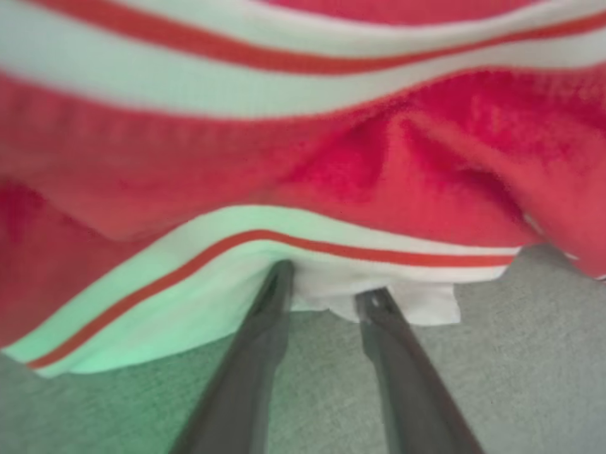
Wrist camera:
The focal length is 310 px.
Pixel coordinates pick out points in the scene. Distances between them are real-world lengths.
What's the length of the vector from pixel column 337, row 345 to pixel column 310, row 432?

roughly 0.03 metres

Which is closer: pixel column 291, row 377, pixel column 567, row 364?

pixel column 291, row 377

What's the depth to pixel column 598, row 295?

roughly 0.12 metres

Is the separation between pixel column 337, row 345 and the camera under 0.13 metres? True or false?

true

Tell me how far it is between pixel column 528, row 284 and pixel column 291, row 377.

roughly 0.09 metres

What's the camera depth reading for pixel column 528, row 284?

roughly 0.11 metres

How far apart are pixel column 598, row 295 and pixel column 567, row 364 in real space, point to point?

roughly 0.03 metres

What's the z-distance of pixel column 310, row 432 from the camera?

roughly 0.10 metres

